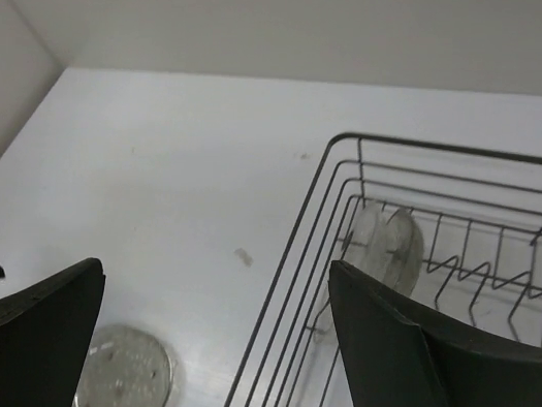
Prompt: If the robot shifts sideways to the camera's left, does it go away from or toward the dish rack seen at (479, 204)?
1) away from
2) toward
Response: 1

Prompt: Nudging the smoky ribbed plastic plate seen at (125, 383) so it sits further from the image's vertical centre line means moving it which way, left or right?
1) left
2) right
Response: 1

